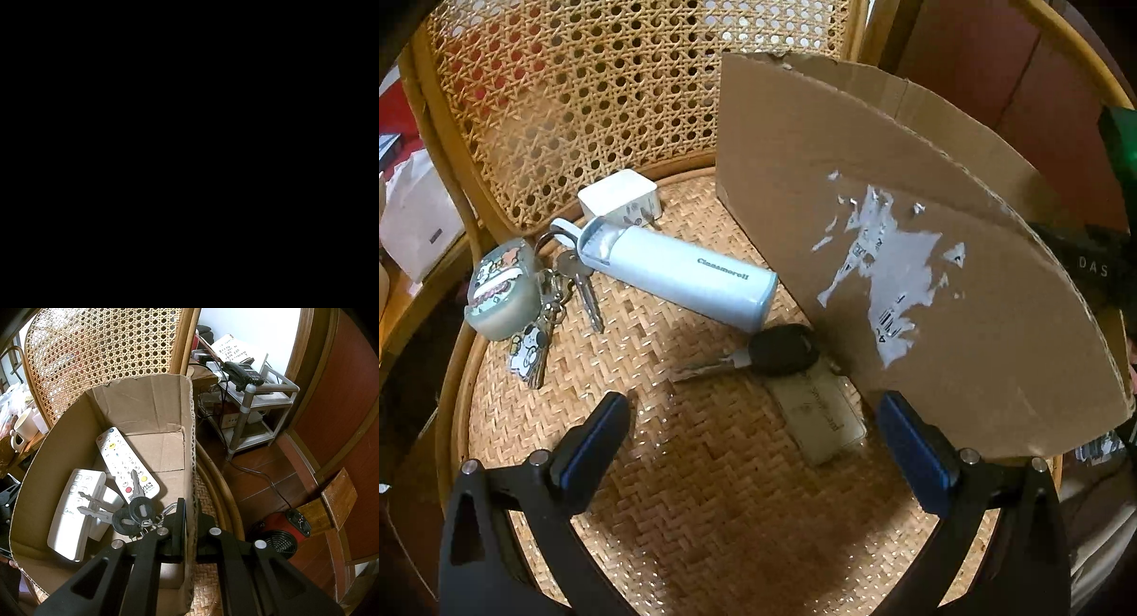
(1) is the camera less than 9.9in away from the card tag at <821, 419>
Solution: yes
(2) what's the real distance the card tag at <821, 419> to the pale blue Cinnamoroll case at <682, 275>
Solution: 3.5in
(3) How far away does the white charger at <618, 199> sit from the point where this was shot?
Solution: 6.4in
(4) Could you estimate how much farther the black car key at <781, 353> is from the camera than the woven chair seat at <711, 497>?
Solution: 1.0in
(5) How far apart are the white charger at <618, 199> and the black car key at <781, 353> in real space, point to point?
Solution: 5.4in
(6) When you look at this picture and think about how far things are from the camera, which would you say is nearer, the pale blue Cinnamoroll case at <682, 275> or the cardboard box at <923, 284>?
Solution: the cardboard box
